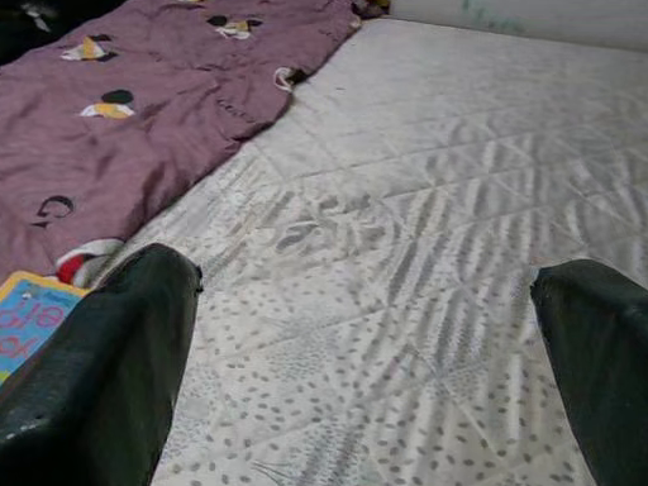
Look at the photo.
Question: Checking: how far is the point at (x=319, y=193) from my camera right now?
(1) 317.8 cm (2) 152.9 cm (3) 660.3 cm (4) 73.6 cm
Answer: (4)

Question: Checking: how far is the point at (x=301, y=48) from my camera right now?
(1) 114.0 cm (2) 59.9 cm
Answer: (1)

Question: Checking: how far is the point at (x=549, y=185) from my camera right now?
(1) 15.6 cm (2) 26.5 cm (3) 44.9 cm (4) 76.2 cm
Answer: (4)

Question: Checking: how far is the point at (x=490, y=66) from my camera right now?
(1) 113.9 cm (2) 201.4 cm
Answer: (1)

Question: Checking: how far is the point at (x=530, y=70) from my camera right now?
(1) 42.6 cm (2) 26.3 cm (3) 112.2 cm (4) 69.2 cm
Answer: (3)

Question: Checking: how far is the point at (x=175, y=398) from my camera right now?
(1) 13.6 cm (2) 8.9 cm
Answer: (2)

